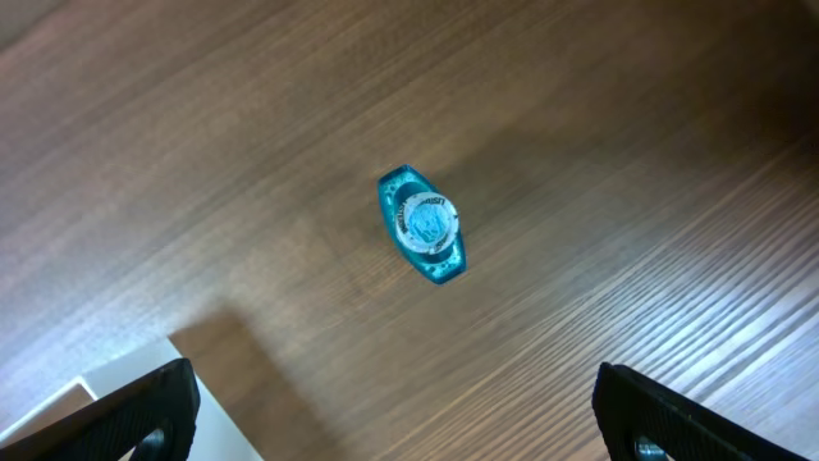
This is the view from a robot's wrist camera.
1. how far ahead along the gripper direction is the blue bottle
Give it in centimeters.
12.1 centimeters
